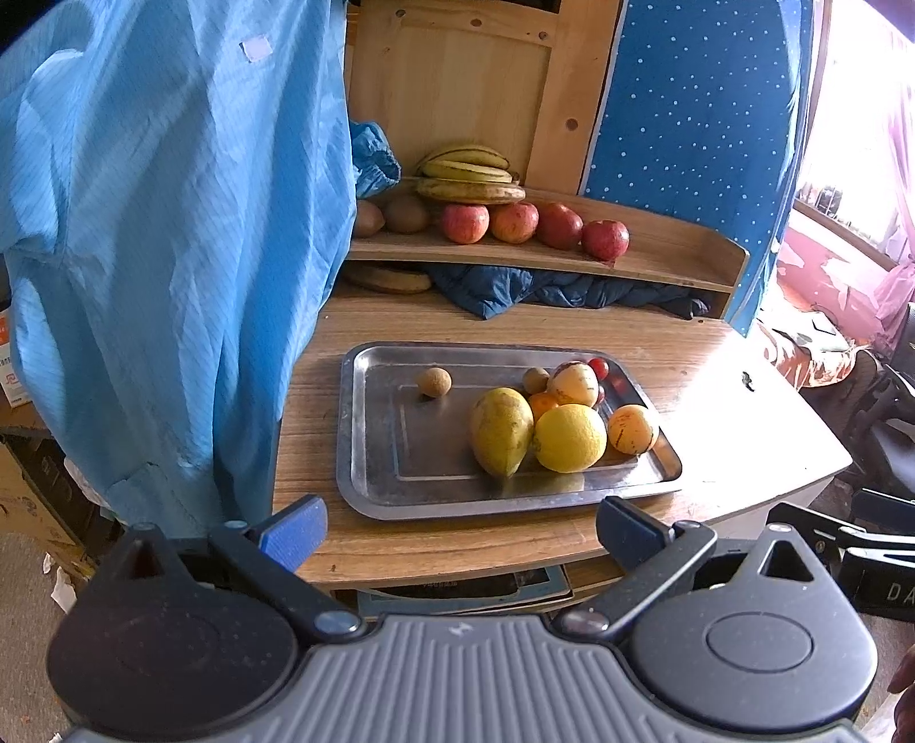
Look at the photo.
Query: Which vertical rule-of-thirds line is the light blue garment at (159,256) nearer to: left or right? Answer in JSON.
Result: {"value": "left"}
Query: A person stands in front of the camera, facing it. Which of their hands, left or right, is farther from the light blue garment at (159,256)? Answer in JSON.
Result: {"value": "left"}
